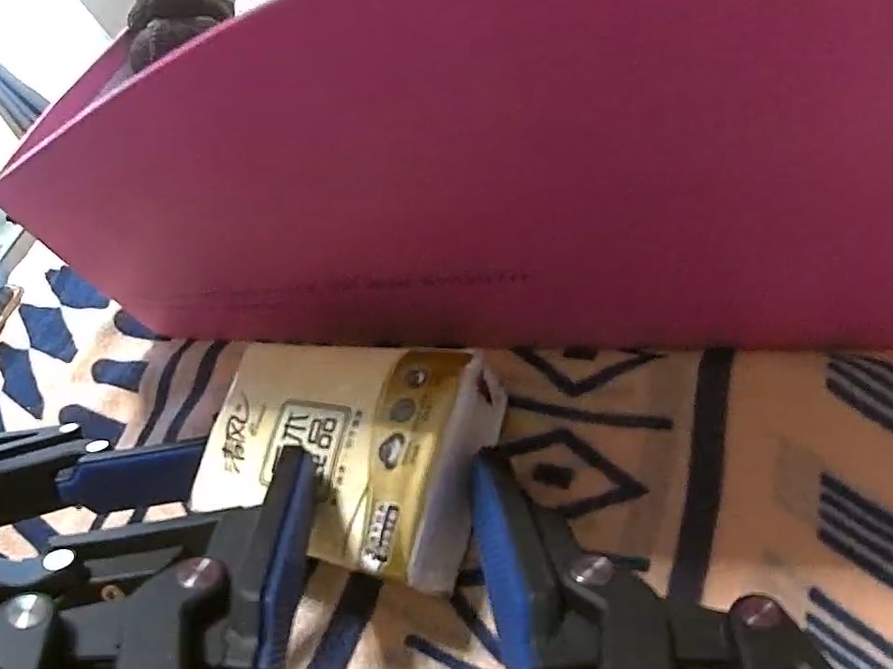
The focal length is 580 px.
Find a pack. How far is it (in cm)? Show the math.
Location: (357, 453)
Opposite edges: (317, 556), (380, 348)
Apparent size = sqrt((380 - 317)^2 + (556 - 348)^2) = 217 px
Real size: about 4.8 cm
Depth = focal length * real size / apparent size = 580 * 4.8 / 217 = 12.8 cm
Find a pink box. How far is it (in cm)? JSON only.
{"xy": [550, 127], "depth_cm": 8.5}
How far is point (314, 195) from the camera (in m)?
0.121
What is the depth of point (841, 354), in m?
0.098
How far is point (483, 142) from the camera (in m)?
0.092
